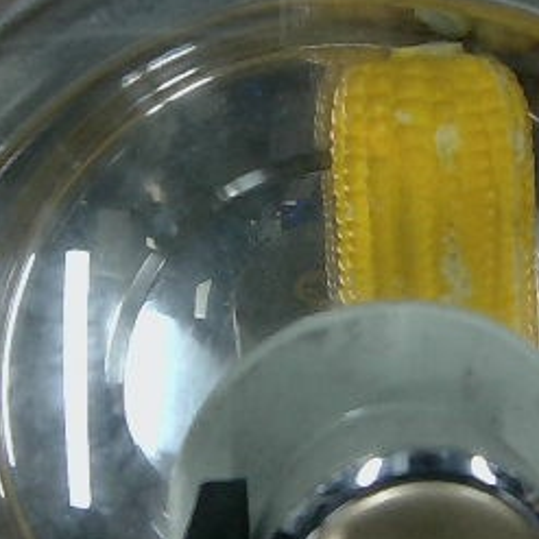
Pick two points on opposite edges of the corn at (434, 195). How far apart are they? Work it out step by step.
Physical span ≈ 4.6 cm
Edge pixels: (330, 195), (533, 195)
Span in pixels = 533 - 330 = 203 px
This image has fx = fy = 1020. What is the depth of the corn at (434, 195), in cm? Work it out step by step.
Depth = focal length × physical span / span in pixels = 1020 × 4.6 / 203 = 23.1 cm
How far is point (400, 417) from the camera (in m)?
0.142
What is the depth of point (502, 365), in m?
0.154
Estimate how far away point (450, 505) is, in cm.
13.2
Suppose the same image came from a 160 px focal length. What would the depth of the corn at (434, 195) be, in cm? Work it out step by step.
Depth = focal length × physical span / span in pixels = 160 × 4.6 / 203 = 3.6 cm
